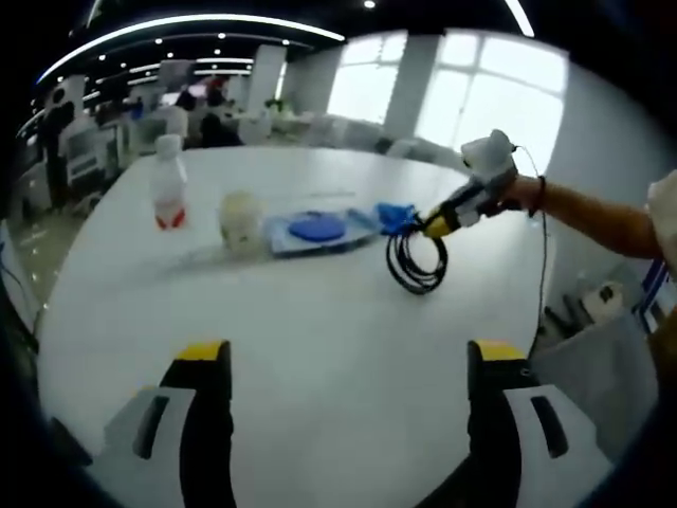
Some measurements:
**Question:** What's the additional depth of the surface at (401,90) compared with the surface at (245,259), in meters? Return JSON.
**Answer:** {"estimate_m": 2.2}

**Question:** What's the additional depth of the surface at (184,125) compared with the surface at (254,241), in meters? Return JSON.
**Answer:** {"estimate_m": 1.3}

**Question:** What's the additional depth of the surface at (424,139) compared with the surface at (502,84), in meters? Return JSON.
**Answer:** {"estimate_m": 1.0}

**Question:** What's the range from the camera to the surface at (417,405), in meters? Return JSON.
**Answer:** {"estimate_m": 0.2}

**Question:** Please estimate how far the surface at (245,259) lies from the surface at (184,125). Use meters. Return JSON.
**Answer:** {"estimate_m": 2.3}

